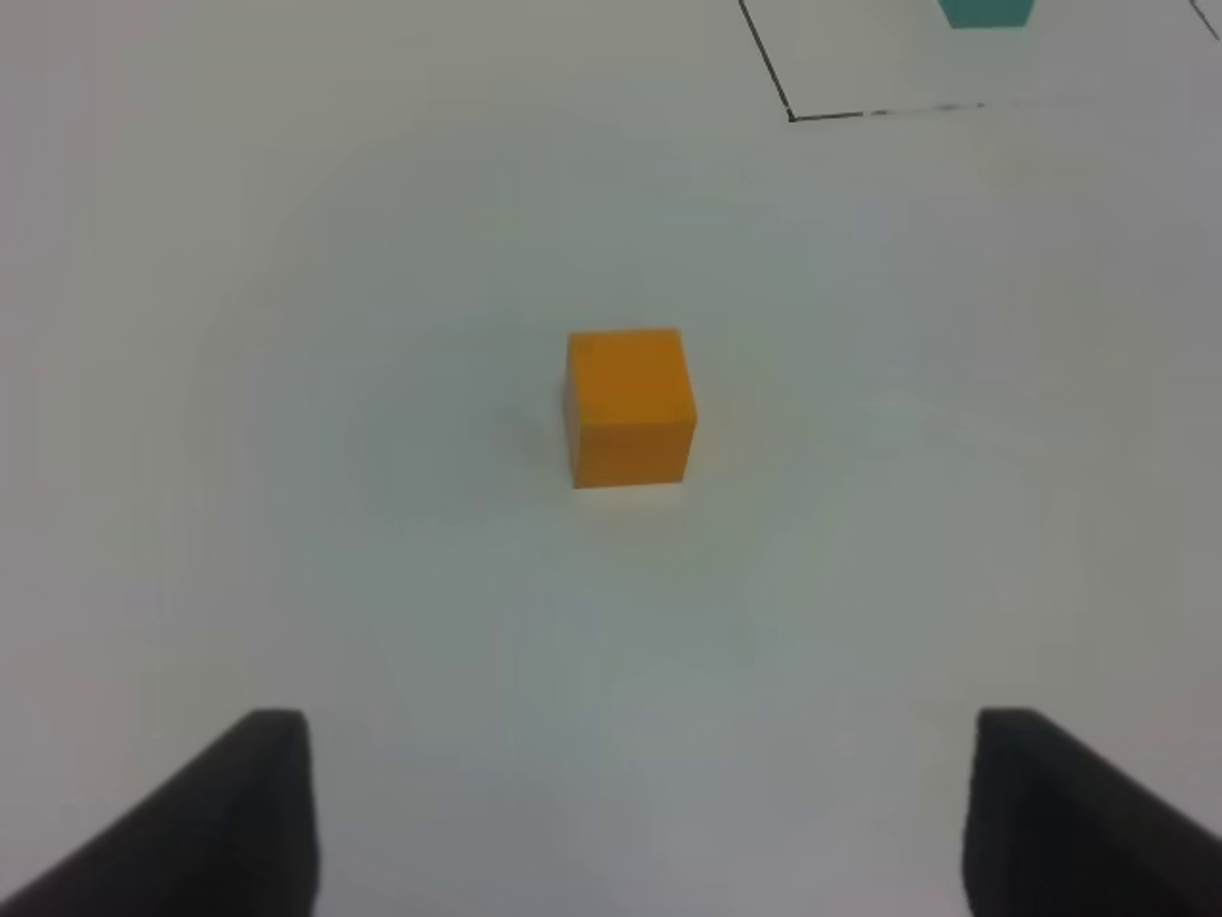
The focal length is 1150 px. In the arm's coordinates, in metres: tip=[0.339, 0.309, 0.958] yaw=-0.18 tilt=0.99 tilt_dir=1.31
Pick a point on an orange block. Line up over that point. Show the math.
Orange block: at (631, 405)
Going straight down, the gripper lands: below the picture
Gap right in the picture ≈ 0.023 m
Gap up in the picture ≈ 0.184 m
Picture right, in the arm's axes = (cos(yaw), sin(yaw)) = (cos(-0.18), sin(-0.18)) = (0.984, -0.179)
Picture up, in the arm's axes = (-sin(yaw), cos(yaw)) = (0.179, 0.984)
Move = gap right · picture right + gap up · picture up = 0.023 · (0.984, -0.179) + 0.184 · (0.179, 0.984) = (0.056, 0.177) m
Goal = tip + move = (0.339, 0.309) + (0.056, 0.177) = (0.395, 0.486) m
Distance to move = √(0.056² + 0.177²) = 0.186 m
Lined up before the move (within 0.02 m)? 0.186 ≥ 0.02, so no
